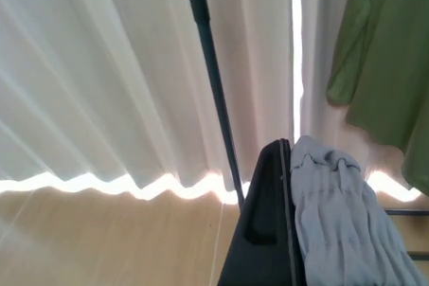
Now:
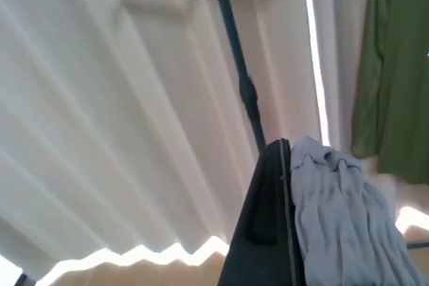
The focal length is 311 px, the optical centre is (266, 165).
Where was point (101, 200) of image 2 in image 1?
[37, 113]
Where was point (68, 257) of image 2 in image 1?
[6, 177]
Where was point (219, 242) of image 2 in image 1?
[172, 180]
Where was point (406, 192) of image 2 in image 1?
[379, 155]
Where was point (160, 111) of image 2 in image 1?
[98, 6]
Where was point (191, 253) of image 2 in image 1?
[142, 187]
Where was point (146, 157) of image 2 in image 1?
[86, 67]
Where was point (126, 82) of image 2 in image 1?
out of view
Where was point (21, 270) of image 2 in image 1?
out of view
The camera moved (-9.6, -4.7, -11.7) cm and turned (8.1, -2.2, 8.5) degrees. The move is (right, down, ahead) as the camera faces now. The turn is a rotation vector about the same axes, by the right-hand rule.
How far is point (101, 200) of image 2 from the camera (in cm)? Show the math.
Match in image 1: (37, 113)
Lens distortion: small
Corrected for the turn = (37, 113) rotated by (-8.1, 2.2, -8.5) degrees = (54, 190)
Shift in x = 54 - 101 = -47 px
Pixels from centre = 54 - 266 = -212 px
Depth = (focal length * move right - pixels from centre * move ahead) / shift = (311 * (-9.6) - (-212) * (-11.7)) / (-47) = (-2985.6 - 2480.4) / (-47) = -5466 / (-47) = 116.3 cm
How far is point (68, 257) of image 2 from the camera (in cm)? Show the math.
Match in image 1: (6, 177)
Lens distortion: small
Corrected for the turn = (6, 177) rotated by (-8.1, 2.2, -8.5) degrees = (28, 258)
Shift in x = 28 - 68 = -40 px
Pixels from centre = 28 - 266 = -238 px
Depth = (focal length * move right - pixels from centre * move ahead) / shift = (311 * (-9.6) - (-238) * (-11.7)) / (-40) = (-2985.6 - 2784.6) / (-40) = -5770.2 / (-40) = 144.3 cm
